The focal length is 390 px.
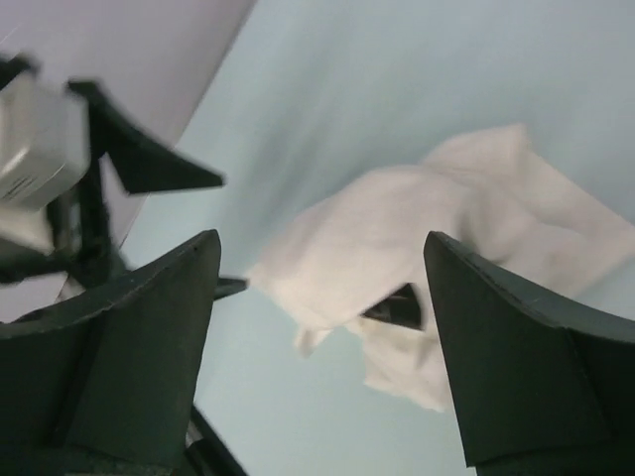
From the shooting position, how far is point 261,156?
0.505 meters

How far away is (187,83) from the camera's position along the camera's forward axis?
23.74 inches

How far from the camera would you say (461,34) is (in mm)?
413

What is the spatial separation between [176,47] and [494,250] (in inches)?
20.42

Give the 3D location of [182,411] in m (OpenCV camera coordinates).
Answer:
(-0.041, 0.049, 0.112)

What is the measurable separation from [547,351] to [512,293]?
18mm

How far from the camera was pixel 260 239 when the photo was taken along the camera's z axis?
0.475 m

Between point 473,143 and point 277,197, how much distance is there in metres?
0.230

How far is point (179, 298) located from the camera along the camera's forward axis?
11.0cm

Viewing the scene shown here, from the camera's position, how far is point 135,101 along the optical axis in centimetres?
56.2

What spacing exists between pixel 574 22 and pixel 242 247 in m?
0.421

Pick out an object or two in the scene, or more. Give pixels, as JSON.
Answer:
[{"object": "white t-shirt", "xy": [397, 228]}]

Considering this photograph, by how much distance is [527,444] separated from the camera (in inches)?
3.11

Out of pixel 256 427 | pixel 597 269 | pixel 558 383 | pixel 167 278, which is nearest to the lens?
pixel 558 383

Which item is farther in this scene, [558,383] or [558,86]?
[558,86]

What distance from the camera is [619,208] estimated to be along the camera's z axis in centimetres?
30.8

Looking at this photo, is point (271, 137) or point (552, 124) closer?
point (552, 124)

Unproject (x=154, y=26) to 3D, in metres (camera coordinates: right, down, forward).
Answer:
(-0.231, -0.295, 0.528)
